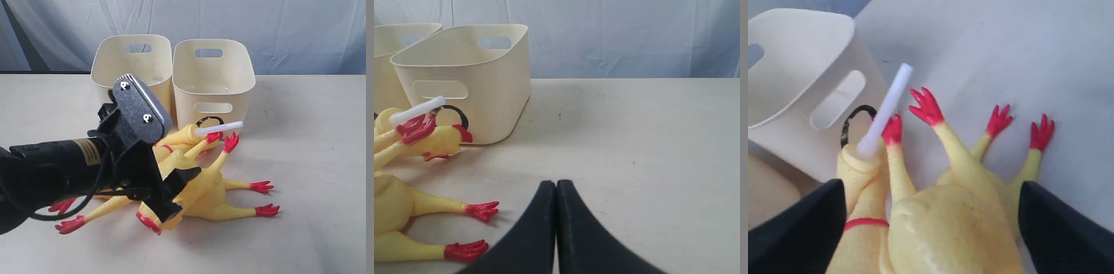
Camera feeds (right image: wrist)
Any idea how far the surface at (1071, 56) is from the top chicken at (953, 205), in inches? 12.5 in
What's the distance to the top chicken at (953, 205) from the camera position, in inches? 6.6 in
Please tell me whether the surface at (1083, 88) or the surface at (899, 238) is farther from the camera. The surface at (1083, 88)
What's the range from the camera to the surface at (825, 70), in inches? 11.0 in
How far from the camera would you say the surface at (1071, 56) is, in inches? 15.3 in
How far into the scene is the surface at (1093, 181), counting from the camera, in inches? 11.1 in
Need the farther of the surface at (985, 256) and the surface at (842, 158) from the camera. The surface at (842, 158)
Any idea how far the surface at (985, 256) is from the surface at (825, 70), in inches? 8.7 in
